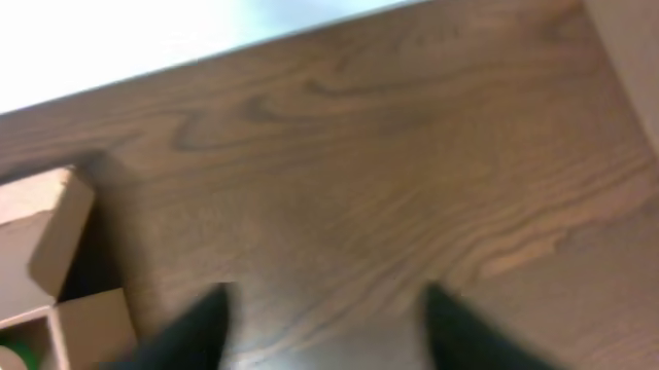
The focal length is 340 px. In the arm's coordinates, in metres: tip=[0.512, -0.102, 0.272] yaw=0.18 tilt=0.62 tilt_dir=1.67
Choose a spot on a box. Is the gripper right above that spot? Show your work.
Box: pixel (76, 333)
Going straight down, the gripper lands at: (312, 262)
Gap right in the image ≈ -0.197 m
Gap up in the image ≈ -0.057 m
Image right, in the arm's axes = (cos(yaw), sin(yaw)) = (cos(0.18), sin(0.18)) = (0.984, 0.179)
Image up, in the arm's axes = (-sin(yaw), cos(yaw)) = (-0.179, 0.984)
Move = gap right × image right + gap up × image up = -0.197 × (0.984, 0.179) + (-0.057) × (-0.179, 0.984) = (-0.184, -0.091) m
Goal = tip + move = (0.512, -0.102) + (-0.184, -0.091) = (0.328, -0.193) m
Length of the move = √((-0.184)² + (-0.091)²) = 0.205 m
Lined up (within 0.02 m)? 0.205 ≥ 0.02, so no
